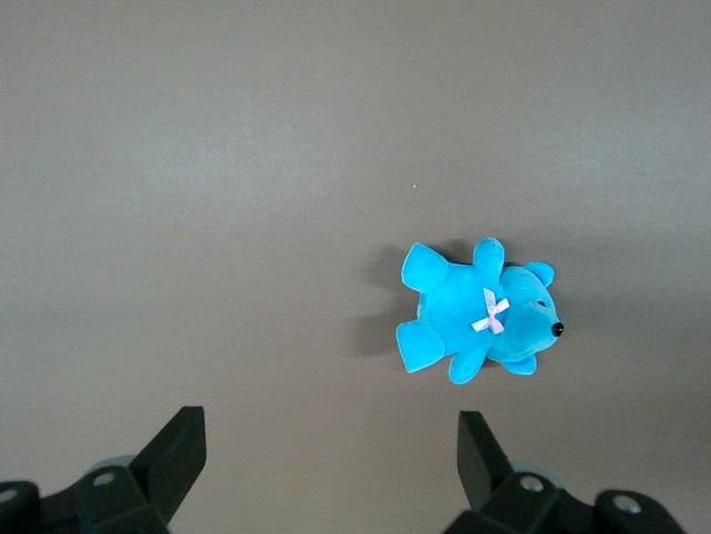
Operator: how about the spot at (399, 279), is it farther than 10 inches from the camera
Robot: Yes
Operator: I want to know how far the teddy is from the camera. Roughly is fine.
Robot: 20 inches
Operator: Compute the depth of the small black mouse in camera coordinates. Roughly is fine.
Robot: No small black mouse visible
Operator: Estimate how far from the lens the spot at (587, 427) is. Roughly is fine.
Robot: 22 inches
